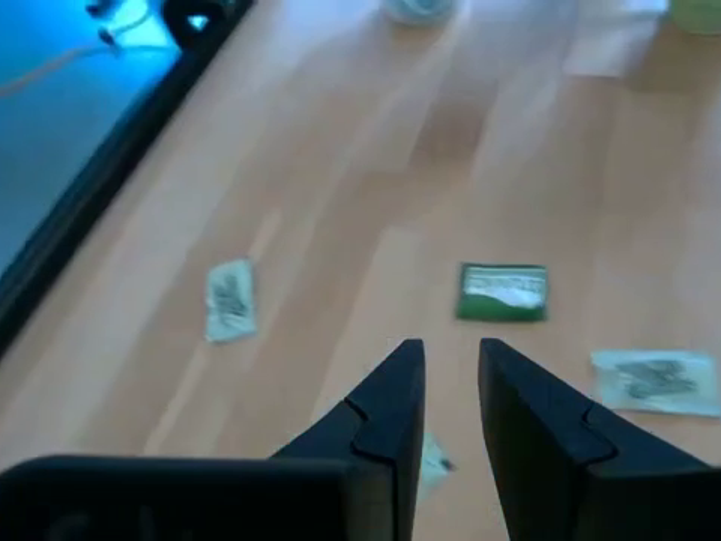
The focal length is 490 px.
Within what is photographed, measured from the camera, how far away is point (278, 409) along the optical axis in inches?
11.63

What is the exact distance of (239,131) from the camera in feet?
1.434

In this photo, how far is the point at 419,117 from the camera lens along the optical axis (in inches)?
15.61

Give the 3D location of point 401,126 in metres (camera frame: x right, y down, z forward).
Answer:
(0.034, -0.117, 0.396)

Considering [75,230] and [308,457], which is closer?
[308,457]

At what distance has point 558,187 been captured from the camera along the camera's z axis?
332mm

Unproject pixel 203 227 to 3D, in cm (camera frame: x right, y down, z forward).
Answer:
(-12.1, -3.3, 38.6)

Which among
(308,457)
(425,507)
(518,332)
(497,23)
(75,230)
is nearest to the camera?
(308,457)

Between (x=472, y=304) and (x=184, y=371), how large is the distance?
0.630ft

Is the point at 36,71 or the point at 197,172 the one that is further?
the point at 36,71

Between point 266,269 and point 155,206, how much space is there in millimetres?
130

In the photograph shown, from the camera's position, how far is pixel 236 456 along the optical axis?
0.287 m

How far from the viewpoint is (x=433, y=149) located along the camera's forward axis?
37.6cm

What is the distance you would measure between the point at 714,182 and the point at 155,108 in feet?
1.499

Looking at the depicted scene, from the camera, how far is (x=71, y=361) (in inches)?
13.72

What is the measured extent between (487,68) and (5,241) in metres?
2.014

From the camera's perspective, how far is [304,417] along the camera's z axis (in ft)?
0.949

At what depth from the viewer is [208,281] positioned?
35.6cm

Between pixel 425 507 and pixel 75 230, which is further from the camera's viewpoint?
pixel 75 230

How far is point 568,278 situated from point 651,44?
0.773 ft

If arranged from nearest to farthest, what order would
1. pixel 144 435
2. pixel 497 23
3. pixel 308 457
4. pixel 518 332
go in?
pixel 308 457, pixel 518 332, pixel 144 435, pixel 497 23

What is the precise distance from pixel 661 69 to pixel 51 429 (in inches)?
20.07

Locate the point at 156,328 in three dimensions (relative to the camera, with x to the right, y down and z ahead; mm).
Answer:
(-142, 40, 347)
